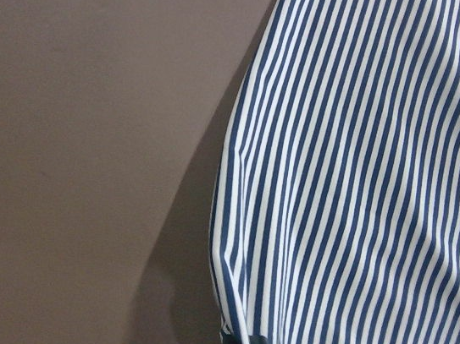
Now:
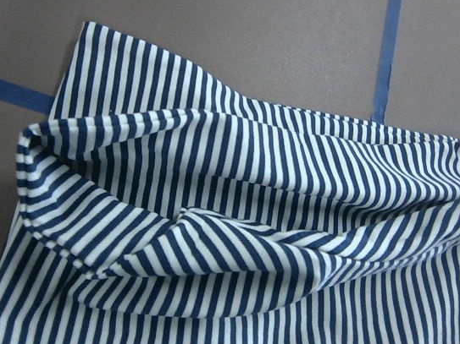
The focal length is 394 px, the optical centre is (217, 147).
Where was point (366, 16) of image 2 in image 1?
out of view
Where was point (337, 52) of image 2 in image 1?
out of view
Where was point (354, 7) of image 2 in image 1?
out of view
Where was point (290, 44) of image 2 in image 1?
out of view
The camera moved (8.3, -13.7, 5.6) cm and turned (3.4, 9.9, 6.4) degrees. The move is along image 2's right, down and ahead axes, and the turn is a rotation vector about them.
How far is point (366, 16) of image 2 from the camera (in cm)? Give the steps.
In image 1: out of view, so can't triangulate
Estimated depth ~ 25.5 cm
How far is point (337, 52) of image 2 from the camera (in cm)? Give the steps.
In image 1: out of view, so can't triangulate
Estimated depth ~ 24.3 cm
